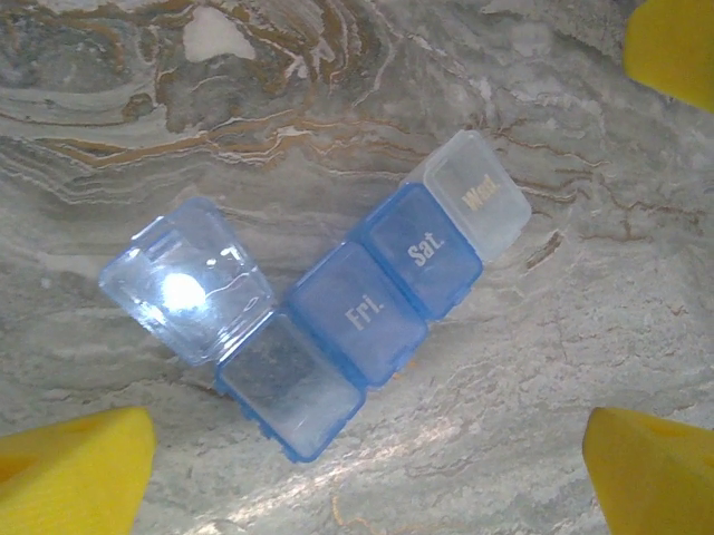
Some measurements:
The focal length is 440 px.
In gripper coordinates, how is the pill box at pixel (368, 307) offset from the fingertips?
0.0 cm right; 0.5 cm up; 4.4 cm forward.

